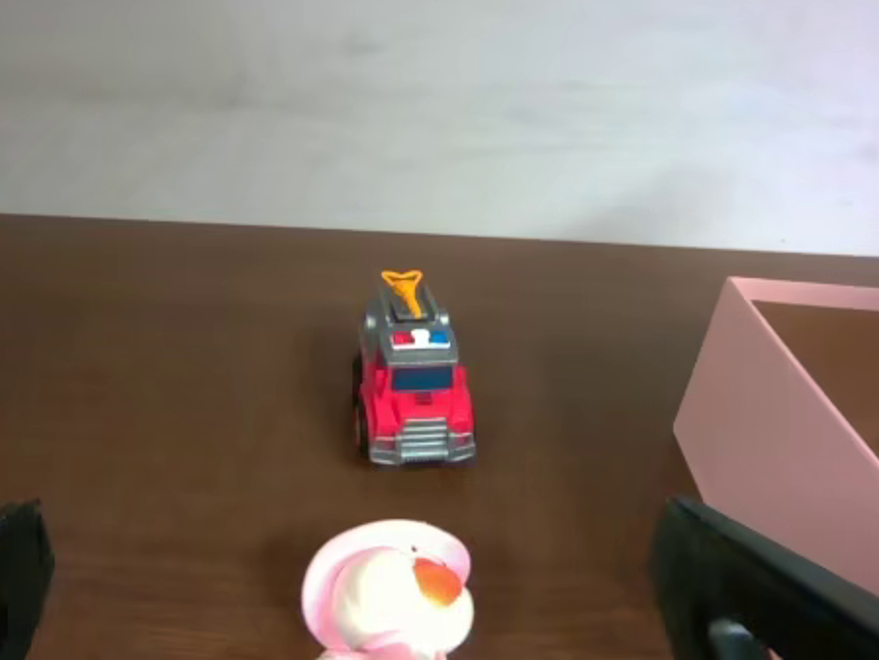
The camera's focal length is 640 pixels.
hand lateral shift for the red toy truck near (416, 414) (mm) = 33 to the right
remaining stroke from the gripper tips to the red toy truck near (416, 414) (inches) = 8.1
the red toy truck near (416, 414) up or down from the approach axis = down
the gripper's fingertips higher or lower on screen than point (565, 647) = higher
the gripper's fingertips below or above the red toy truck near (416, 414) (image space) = below
